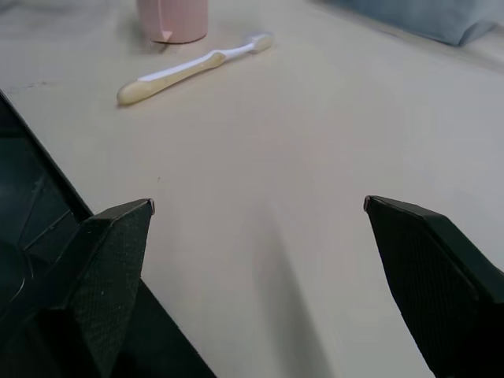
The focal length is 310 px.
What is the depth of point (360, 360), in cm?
11.9
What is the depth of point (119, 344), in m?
0.072
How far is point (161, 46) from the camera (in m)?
0.339
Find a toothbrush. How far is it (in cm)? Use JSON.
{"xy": [147, 86], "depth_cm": 25.5}
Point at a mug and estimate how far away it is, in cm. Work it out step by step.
Position in the image: (170, 21)
Opposite edges: (141, 21), (207, 21)
Span in the image = 207 - 141 = 66 px
Physical span ≈ 7.1 cm
Distance = focal length * physical span / span in the image = 310 * 7.1 / 66 = 33.3 cm
